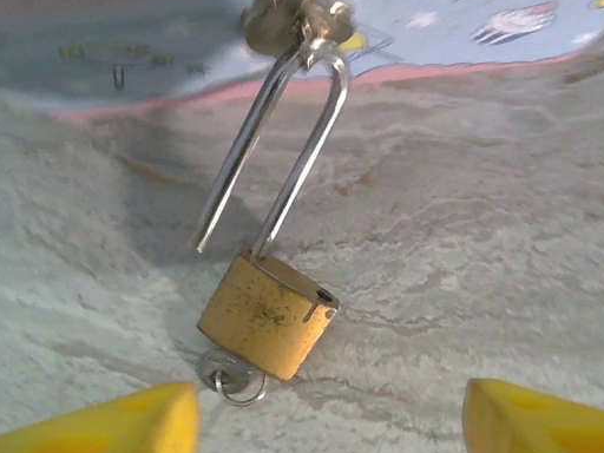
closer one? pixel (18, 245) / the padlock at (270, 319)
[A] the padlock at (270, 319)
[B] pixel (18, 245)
A
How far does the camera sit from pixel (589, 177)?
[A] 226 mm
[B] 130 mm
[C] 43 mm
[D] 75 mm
B
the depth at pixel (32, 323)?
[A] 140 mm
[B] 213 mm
A
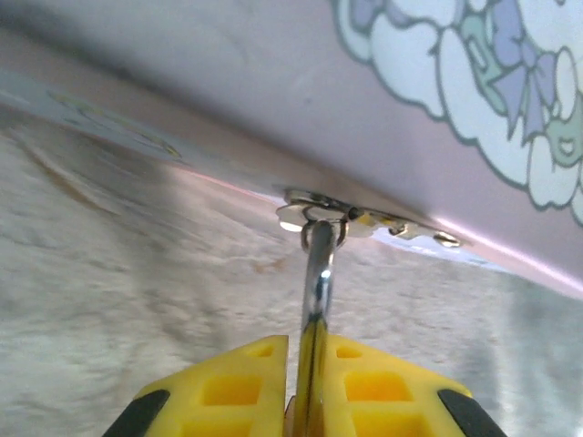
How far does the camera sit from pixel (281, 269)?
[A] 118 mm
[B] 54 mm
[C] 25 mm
A
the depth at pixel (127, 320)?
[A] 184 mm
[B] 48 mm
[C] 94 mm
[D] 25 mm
C
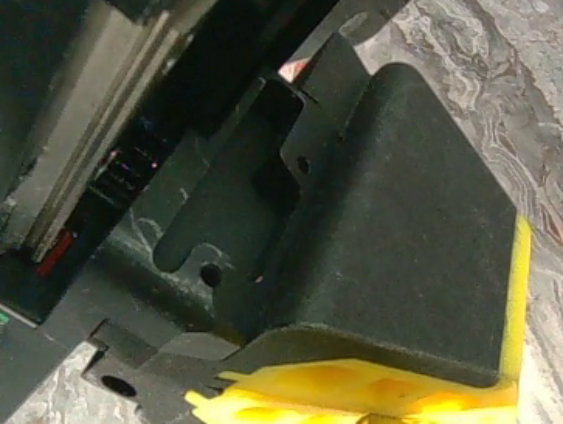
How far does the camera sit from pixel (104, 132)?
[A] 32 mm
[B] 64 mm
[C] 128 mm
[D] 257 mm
B
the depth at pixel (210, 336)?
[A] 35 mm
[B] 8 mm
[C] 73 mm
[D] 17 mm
C
